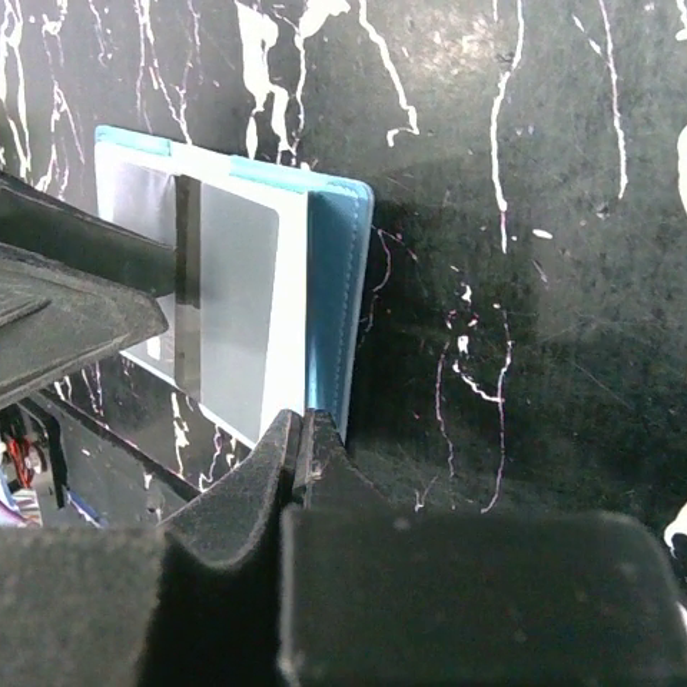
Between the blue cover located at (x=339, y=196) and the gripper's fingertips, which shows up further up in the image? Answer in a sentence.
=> In the image, the blue cover located at (x=339, y=196) appears further up.
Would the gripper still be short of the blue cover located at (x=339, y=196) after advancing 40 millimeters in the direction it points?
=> Yes
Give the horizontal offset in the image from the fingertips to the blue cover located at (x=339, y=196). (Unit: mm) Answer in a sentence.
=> Lining my fingers up with the blue cover located at (x=339, y=196) takes a sideways move of 10 millimeters right.
